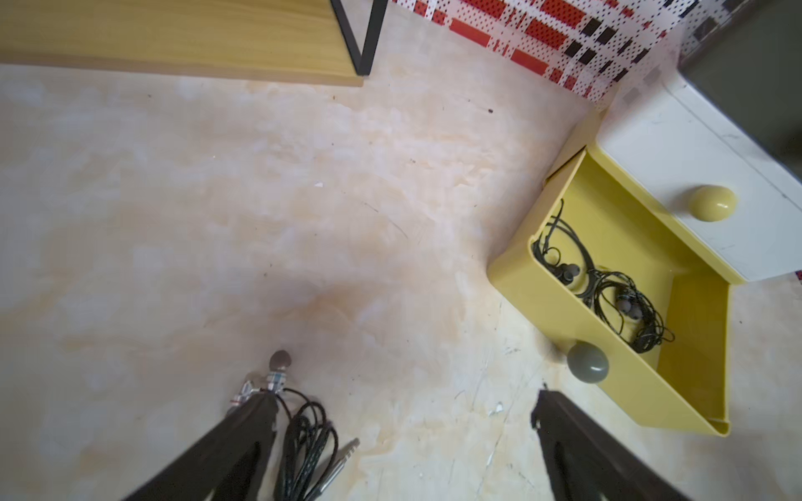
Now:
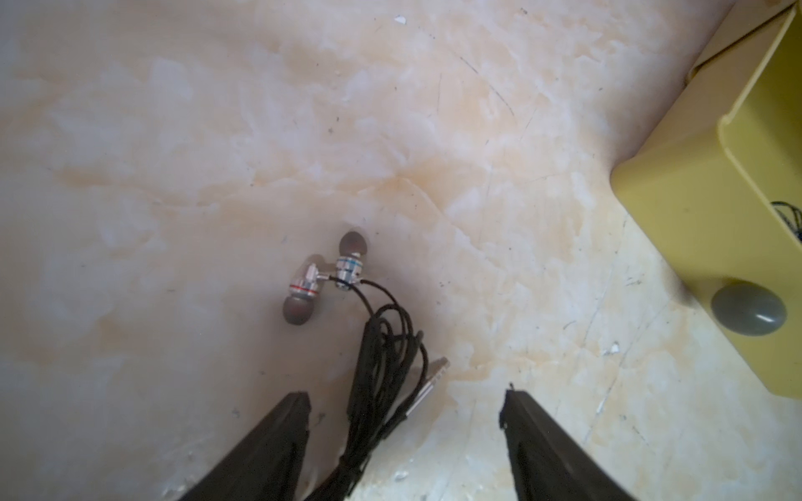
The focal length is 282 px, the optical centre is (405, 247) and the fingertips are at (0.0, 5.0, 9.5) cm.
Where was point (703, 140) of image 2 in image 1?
[523, 252]
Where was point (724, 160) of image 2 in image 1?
[536, 265]
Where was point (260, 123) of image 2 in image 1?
[212, 279]
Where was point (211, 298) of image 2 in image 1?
[170, 418]
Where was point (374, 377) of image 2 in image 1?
[295, 462]
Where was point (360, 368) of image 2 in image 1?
[283, 458]
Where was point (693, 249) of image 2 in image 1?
[548, 320]
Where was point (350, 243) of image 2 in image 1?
[277, 360]
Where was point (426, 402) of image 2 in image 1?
[339, 478]
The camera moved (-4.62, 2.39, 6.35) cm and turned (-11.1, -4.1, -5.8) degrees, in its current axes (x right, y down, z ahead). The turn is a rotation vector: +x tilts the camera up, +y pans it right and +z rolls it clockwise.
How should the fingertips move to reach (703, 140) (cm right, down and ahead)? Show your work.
Match in image 1: (523, 252)
Lens distortion: small
Corrected for the turn = (523, 252) rotated by (11.1, 4.1, 5.8) degrees = (551, 210)
Disparity in x = 551 - 703 = -152 px
Pixels from centre = 551 - 405 = 146 px
Depth = (focal length * move right - pixels from centre * move ahead) / disparity = (282 * (-4.62) - 146 * 6.35) / (-152) = (-1302.84 - 927.1) / (-152) = -2229.94 / (-152) = 14.7 cm
Right of the camera ≈ 15.6 cm
Down from the camera ≈ -5.3 cm
Offset = (right, down, depth) - fingertips = (15.6, -5.3, 14.7) - (0.0, 5.0, 9.5) = (15.6, -10.3, 5.2) cm
Is that point where the fingertips would close? no
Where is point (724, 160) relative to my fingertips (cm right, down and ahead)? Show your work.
Match in image 1: (536, 265)
Lens distortion: small
Corrected for the turn = (536, 265) rotated by (11.1, 4.1, 5.8) degrees = (562, 225)
Disparity in x = 562 - 724 = -162 px
Pixels from centre = 562 - 405 = 157 px
Depth = (focal length * move right - pixels from centre * move ahead) / disparity = (282 * (-4.62) - 157 * 6.35) / (-162) = (-1302.84 - 996.95) / (-162) = -2299.79 / (-162) = 14.2 cm
Right of the camera ≈ 16.1 cm
Down from the camera ≈ -4.1 cm
Offset = (right, down, depth) - fingertips = (16.1, -4.1, 14.2) - (0.0, 5.0, 9.5) = (16.1, -9.1, 4.7) cm
Is that point where the fingertips would close? no
